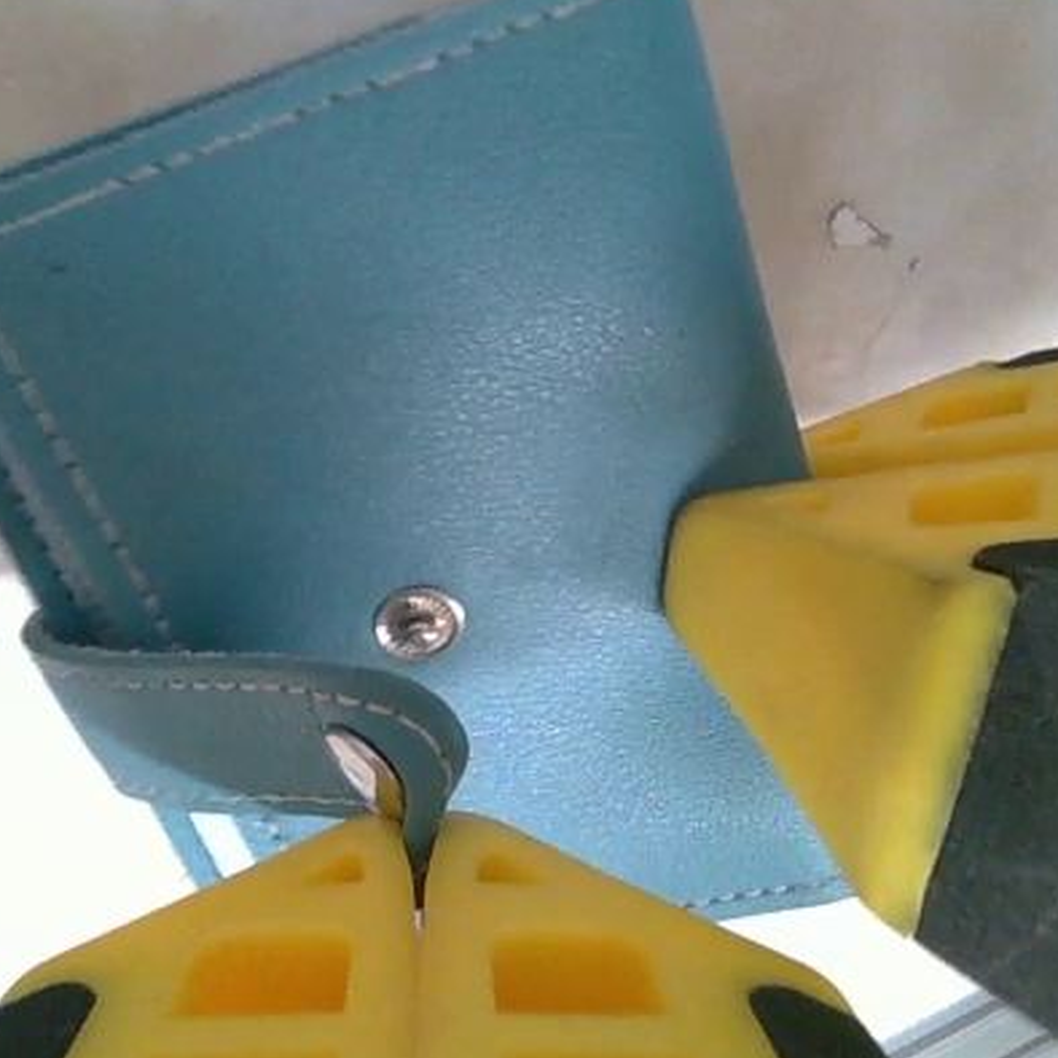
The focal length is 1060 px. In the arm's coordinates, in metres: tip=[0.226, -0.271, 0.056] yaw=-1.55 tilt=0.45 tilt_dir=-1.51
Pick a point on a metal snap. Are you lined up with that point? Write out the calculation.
Metal snap: at (420, 618)
Where the gripper would land: (265, 632)
Gap right in the picture ≈ 0.010 m
Gap up in the picture ≈ 0.013 m
Picture right, in the arm's axes = (cos(yaw), sin(yaw)) = (cos(-1.55), sin(-1.55)) = (0.021, -1.000)
Picture up, in the arm's axes = (-sin(yaw), cos(yaw)) = (1.000, 0.021)
Move = gap right × picture right + gap up × picture up = 0.010 × (0.021, -1.000) + 0.013 × (1.000, 0.021) = (0.013, -0.010) m
Target = tip + move = (0.226, -0.271) + (0.013, -0.010) = (0.239, -0.281) m
Length of the move = √(0.013² + (-0.010)²) = 0.016 m
Lined up (within 0.02 m)? 0.016 < 0.02, so yes
